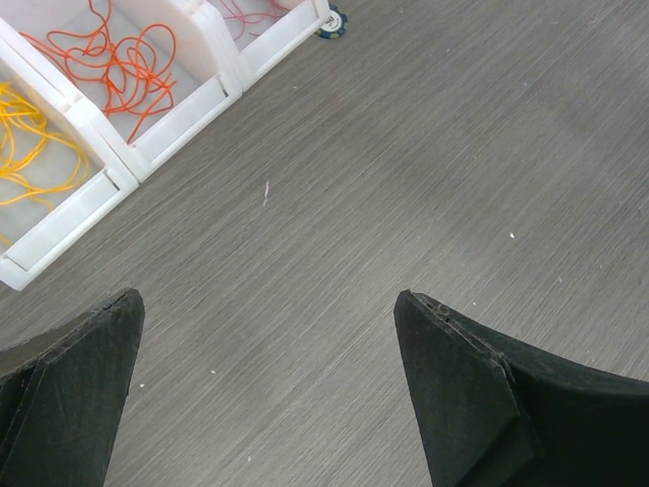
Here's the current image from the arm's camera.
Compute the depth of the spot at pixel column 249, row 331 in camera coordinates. The spot at pixel column 249, row 331 sits about 36.1 centimeters away.
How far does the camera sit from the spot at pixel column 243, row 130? Around 40.2 centimeters.
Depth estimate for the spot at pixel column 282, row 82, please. Its depth is about 42.3 centimeters.
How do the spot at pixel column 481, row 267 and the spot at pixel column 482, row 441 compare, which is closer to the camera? That's the spot at pixel column 482, row 441.
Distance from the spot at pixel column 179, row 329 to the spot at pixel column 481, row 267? It's about 27.9 centimeters.
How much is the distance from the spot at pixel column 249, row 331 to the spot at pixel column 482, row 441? About 28.7 centimeters, straight-line.
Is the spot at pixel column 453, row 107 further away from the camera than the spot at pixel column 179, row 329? yes
